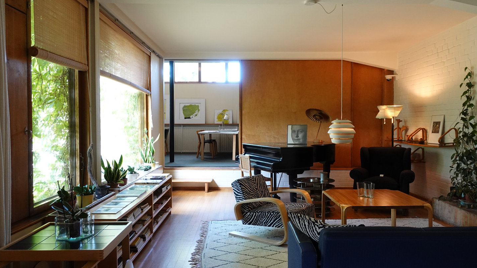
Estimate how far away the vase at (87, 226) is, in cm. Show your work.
Edge pixels: (88, 210), (88, 237)
True span: about 19.1 cm
Span in pixels = 237 - 210 = 27 px
Focal length: about 350 px
Depth = focal length * true span / span in pixels = 350 * 19.1 / 27 = 247.6 cm
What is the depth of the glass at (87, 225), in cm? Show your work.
Edge pixels: (88, 211), (87, 236)
True span: about 18.5 cm
Span in pixels = sqrt((88 - 87)^2 + (236 - 211)^2) = 25 px
Depth = focal length * true span / span in pixels = 350 * 18.5 / 25 = 259.0 cm
